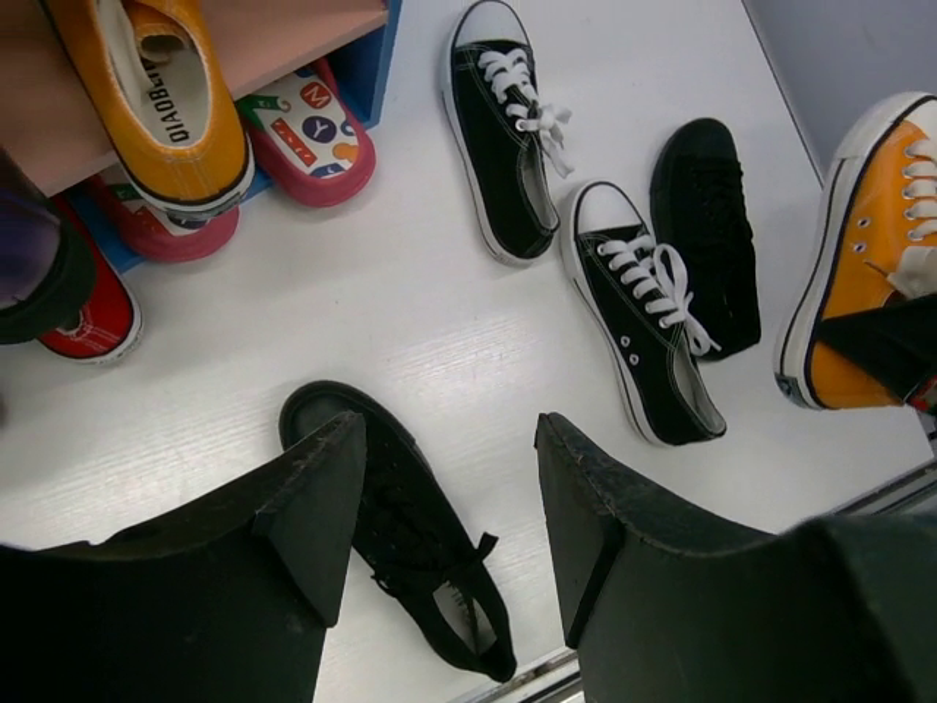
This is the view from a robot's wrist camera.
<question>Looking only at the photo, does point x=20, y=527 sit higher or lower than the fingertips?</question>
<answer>lower</answer>
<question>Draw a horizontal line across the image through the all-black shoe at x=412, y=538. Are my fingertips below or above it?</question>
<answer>above</answer>
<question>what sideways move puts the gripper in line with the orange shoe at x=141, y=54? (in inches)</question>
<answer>left by 6.5in</answer>
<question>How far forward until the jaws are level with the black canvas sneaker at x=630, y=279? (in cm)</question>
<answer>around 27.5cm</answer>
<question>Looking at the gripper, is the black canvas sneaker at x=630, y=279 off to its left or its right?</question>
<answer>right</answer>
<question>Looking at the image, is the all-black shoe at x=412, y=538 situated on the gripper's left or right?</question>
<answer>left</answer>
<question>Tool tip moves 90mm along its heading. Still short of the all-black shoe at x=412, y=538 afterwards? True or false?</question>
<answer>false</answer>
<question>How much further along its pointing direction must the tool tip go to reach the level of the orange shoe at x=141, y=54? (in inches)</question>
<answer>around 9.0in</answer>
